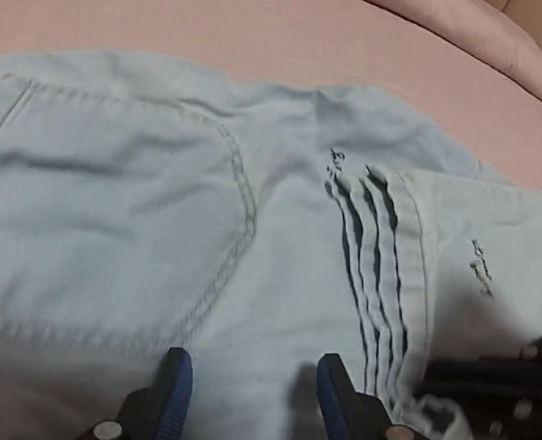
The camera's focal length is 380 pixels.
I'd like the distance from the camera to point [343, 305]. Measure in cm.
16.3 cm
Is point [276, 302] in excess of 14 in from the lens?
no
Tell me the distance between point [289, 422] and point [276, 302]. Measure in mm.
48 mm
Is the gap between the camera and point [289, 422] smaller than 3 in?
no
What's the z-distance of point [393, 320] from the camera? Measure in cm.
16.4 cm
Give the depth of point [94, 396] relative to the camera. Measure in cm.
10.8 cm
